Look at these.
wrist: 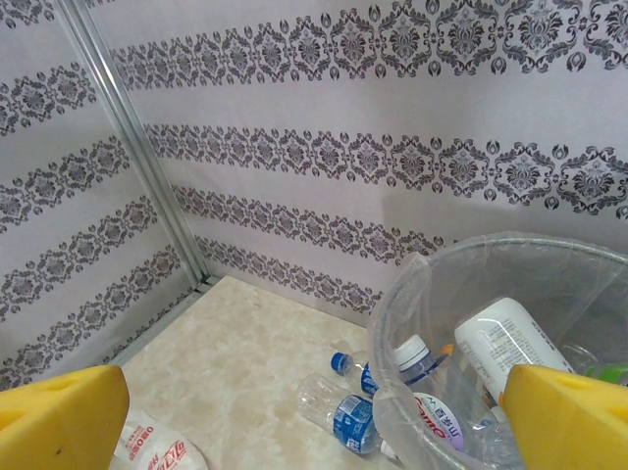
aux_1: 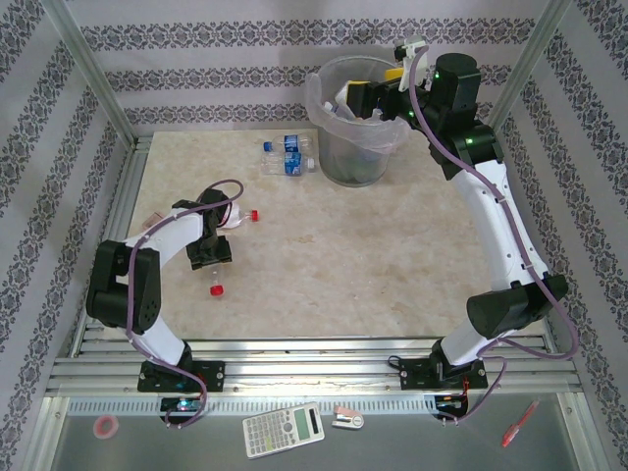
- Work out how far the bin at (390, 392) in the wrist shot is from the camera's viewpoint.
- 284 millimetres.
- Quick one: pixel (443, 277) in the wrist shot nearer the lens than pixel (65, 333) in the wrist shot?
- Yes.
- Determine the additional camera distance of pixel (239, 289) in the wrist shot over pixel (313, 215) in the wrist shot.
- 253 millimetres.
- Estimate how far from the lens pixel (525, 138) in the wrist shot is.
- 369 millimetres.
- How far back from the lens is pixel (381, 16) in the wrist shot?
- 382 millimetres.
